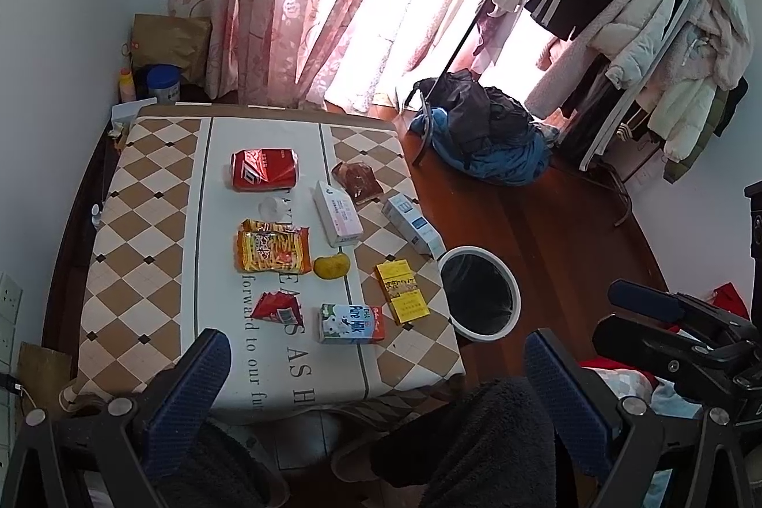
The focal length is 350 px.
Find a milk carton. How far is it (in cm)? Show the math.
Position in the image: (350, 324)
Edges: (320, 323), (383, 324)
Span in the image = sqrt((383 - 320)**2 + (324 - 323)**2) = 63 px
Real span ~ 8.5 cm
Depth = focal length * real span / span in the image = 350 * 8.5 / 63 = 47.2 cm
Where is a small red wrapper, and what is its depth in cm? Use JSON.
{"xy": [277, 307], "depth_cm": 42.7}
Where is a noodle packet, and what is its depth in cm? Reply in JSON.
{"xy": [273, 251], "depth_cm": 49.4}
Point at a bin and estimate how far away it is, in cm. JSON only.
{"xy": [481, 289], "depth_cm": 93.4}
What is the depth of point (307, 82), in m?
1.209
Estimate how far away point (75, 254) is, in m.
0.716
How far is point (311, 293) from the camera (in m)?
0.490
